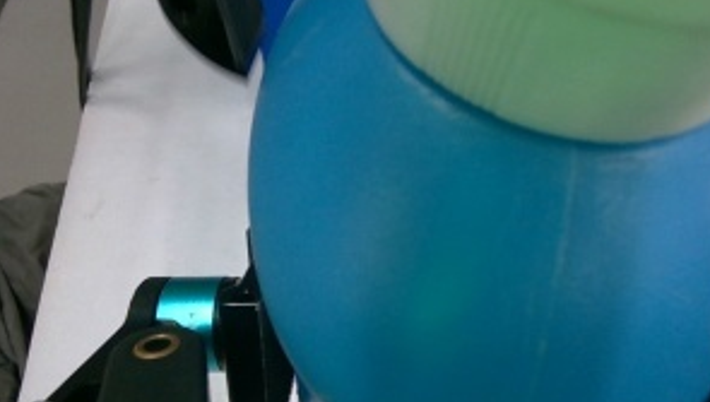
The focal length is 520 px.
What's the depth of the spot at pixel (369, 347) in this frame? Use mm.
56
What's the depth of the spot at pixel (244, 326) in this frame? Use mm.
82
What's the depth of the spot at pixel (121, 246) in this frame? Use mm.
347
